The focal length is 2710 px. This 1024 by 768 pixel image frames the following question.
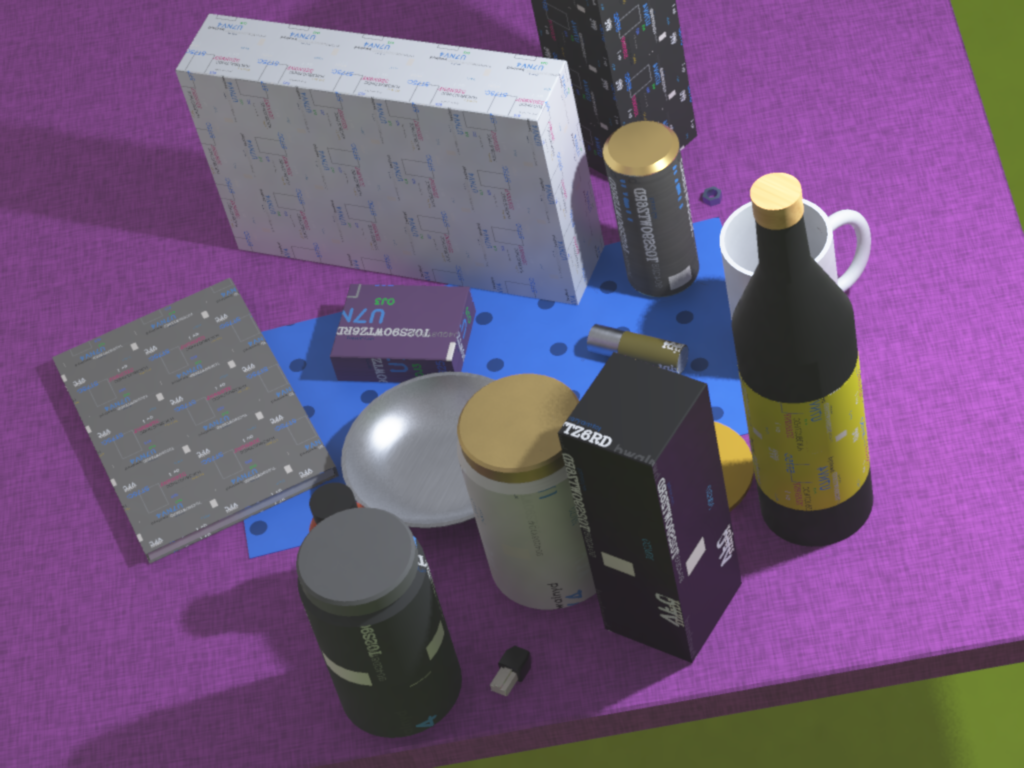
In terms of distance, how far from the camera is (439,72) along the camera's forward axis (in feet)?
6.151

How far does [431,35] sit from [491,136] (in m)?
0.351

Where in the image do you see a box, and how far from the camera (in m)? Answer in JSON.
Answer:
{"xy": [396, 155], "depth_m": 1.910}

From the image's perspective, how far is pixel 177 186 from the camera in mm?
2122

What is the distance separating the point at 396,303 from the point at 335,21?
353 mm

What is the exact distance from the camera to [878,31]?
2.104m

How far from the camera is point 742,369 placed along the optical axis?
169.5 centimetres

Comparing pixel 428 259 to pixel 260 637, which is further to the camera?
pixel 428 259

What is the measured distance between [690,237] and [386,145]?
0.741 feet

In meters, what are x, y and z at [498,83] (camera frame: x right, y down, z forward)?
(-0.009, -0.206, 1.858)

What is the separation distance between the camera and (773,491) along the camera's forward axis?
1.770 meters

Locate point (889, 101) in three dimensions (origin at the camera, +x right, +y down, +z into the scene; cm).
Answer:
(28.6, -21.4, 205.3)

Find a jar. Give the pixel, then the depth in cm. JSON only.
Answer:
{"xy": [524, 490], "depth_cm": 170.0}

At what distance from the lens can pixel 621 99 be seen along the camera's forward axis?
1.967 metres

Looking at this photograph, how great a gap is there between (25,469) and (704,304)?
19.83 inches

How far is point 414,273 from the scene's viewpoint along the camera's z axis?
2.010 meters

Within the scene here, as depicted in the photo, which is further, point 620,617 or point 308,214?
point 308,214

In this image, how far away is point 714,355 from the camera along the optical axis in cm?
191.9
